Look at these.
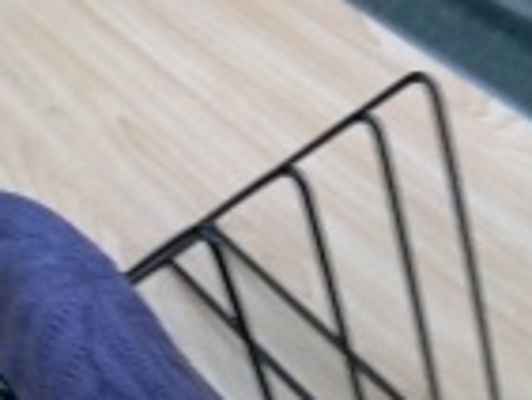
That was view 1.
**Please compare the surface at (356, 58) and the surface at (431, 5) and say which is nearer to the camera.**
the surface at (356, 58)

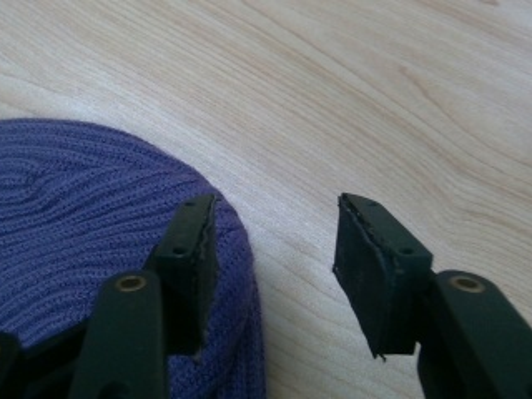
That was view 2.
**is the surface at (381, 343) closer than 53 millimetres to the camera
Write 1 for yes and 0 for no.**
0

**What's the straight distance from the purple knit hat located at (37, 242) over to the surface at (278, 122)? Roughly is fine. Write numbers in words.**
one hundred nine millimetres

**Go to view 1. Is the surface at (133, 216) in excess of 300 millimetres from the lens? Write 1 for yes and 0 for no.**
1

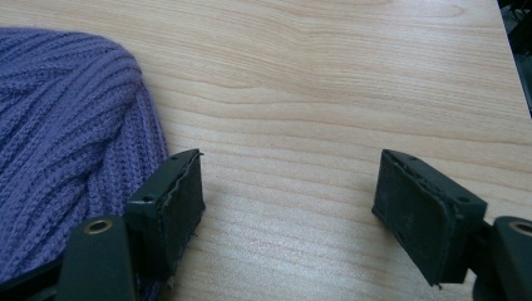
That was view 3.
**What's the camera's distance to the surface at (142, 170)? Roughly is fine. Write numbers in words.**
eighty-nine millimetres

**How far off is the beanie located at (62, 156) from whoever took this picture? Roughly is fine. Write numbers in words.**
ninety-five millimetres

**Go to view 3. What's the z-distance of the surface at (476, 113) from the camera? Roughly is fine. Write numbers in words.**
one hundred twenty-seven millimetres

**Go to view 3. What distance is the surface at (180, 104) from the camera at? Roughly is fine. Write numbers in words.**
one hundred thirty-one millimetres

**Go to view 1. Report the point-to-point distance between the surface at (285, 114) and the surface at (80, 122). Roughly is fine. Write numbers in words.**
one hundred nineteen millimetres

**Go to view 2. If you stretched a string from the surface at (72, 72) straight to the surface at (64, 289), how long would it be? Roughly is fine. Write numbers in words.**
one hundred seven millimetres

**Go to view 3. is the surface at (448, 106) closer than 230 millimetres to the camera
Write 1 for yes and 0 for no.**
1

